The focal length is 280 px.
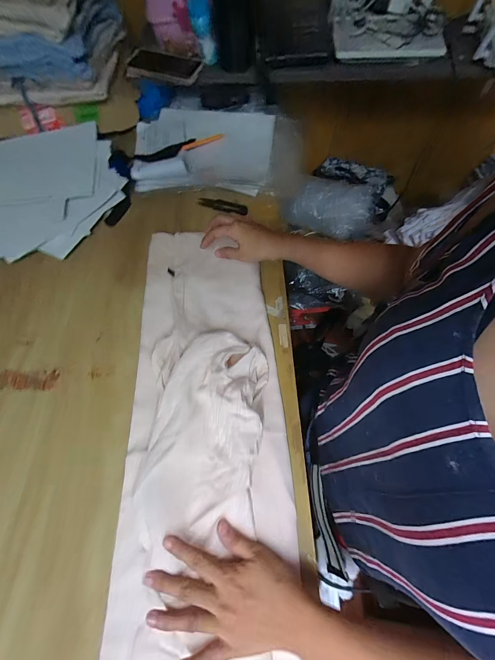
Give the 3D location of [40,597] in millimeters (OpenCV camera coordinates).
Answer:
(-229, 295, 309)

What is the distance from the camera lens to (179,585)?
27.3cm

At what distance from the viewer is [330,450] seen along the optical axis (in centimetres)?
33.5

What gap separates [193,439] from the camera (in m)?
0.332

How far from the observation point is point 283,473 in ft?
1.109

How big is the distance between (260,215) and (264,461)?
41.6 cm

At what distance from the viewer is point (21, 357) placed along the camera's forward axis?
41.4cm

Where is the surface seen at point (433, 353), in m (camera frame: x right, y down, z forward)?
(0.120, 0.015, 0.180)

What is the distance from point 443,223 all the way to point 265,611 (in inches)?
32.11

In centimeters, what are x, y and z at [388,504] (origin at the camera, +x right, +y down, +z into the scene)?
(10.5, 12.9, 20.8)

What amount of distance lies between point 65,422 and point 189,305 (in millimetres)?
230

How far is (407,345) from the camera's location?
0.641ft

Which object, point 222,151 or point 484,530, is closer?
point 484,530

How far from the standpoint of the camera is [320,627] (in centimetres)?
24.4

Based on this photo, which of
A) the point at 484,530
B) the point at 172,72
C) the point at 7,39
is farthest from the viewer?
the point at 172,72

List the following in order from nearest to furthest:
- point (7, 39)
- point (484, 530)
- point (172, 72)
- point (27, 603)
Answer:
point (484, 530), point (27, 603), point (7, 39), point (172, 72)

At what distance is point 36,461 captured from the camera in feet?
1.170

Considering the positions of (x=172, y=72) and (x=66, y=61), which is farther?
(x=172, y=72)

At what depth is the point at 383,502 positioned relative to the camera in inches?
8.50

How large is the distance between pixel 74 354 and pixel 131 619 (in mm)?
323

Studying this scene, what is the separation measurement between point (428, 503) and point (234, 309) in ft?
1.056

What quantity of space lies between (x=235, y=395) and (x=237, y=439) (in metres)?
0.050

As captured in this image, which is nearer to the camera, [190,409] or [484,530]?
[484,530]
